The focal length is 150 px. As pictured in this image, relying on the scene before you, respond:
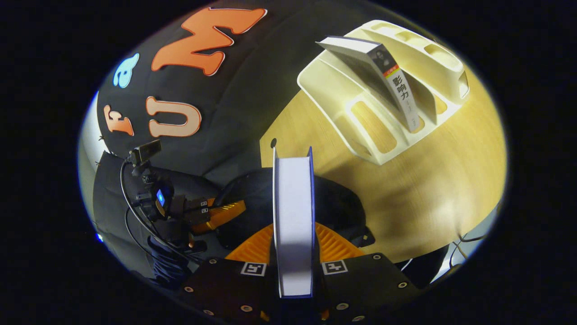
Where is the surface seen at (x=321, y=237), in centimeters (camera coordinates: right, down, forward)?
(2.7, 6.7, 10.5)

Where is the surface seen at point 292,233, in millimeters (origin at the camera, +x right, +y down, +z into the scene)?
(2, 63, 108)

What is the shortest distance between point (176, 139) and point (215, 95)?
1.263ft

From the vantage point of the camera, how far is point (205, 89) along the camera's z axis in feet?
1.374

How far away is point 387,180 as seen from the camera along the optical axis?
0.260 m

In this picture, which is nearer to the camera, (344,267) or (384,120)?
(344,267)

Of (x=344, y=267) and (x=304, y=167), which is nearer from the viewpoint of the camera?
(x=344, y=267)

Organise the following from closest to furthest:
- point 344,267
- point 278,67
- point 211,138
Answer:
point 344,267
point 278,67
point 211,138

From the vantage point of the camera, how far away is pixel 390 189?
0.249 metres

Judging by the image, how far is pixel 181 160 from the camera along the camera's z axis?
0.788 meters

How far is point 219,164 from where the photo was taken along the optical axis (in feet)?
3.292

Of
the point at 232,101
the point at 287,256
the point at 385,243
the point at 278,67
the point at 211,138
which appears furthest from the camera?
the point at 211,138

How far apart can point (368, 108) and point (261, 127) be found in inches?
23.73

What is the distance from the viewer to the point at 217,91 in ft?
1.497

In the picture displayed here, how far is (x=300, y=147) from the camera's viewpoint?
0.540 metres

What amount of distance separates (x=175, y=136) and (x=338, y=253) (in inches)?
34.05

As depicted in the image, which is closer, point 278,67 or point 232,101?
point 278,67

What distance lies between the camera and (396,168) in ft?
0.811

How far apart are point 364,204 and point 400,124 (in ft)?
0.733

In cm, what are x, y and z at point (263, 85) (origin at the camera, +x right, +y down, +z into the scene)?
(-10.9, -38.0, 50.7)

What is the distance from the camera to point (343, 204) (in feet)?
0.992

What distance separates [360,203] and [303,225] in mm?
244

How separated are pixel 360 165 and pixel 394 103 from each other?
19.3cm
